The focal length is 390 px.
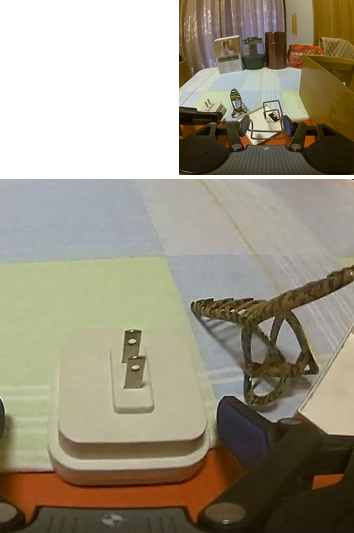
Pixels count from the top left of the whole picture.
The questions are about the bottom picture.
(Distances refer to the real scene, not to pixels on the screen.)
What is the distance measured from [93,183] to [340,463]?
0.32m

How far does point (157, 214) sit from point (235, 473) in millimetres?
216

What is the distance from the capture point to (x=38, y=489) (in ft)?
0.48

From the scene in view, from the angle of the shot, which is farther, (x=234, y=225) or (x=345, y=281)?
(x=234, y=225)

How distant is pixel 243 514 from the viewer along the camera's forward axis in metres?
0.07

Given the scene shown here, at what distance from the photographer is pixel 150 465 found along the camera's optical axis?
0.14 meters

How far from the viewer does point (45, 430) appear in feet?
0.53

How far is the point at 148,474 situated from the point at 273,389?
8.1 cm

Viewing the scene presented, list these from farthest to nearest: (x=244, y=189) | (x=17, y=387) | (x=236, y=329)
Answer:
(x=244, y=189) → (x=236, y=329) → (x=17, y=387)

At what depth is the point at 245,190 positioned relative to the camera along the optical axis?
1.200ft

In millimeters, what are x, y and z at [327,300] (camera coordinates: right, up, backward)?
(107, 36, -262)

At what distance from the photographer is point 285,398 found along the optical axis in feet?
0.65

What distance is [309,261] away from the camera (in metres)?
0.29

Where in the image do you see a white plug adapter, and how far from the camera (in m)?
(129, 423), 0.141 m

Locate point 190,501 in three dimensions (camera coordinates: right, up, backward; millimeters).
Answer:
(7, -60, -155)

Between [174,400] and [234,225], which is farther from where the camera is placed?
[234,225]

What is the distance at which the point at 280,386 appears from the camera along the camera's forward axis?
7.45 inches

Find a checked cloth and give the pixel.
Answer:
(17,245)
